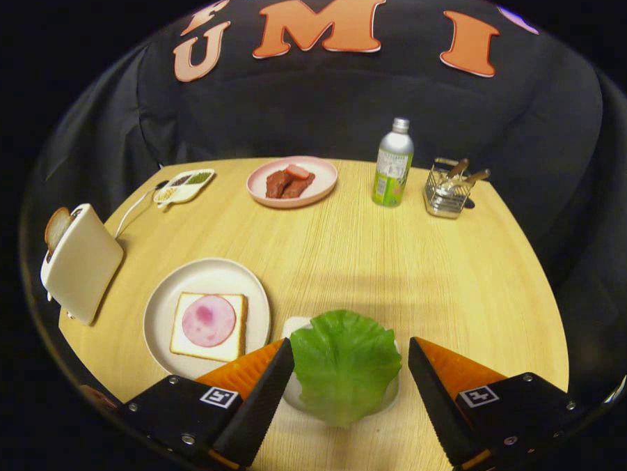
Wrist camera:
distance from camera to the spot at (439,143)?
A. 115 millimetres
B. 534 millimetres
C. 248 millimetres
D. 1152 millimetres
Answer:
B.
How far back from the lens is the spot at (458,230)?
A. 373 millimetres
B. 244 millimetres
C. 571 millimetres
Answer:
A.
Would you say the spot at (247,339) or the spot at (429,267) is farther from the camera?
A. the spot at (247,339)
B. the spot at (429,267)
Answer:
B.
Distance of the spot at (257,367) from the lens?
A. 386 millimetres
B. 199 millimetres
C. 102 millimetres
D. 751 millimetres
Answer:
C.
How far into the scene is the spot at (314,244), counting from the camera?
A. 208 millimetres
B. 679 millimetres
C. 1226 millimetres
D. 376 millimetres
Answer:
D.
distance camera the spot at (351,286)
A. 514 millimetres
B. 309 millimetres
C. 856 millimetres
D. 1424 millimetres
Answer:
B.
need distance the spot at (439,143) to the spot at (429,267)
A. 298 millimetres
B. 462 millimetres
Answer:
B.
